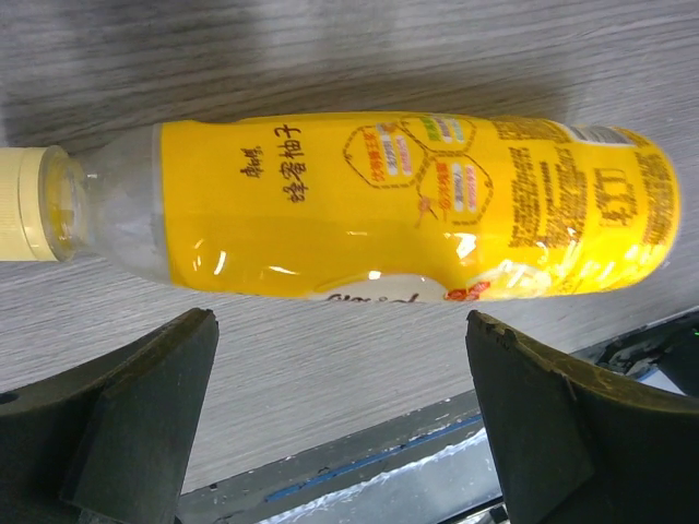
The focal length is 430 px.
> If a robot used the bottle seen at 345,206's position as its estimate of where the yellow cap seen at 23,239 is, which way would that estimate be off in the image, right or left?
Right
> To move the view from the bottle seen at 345,206 over to the yellow cap seen at 23,239, should the camera pan left or right?
Left
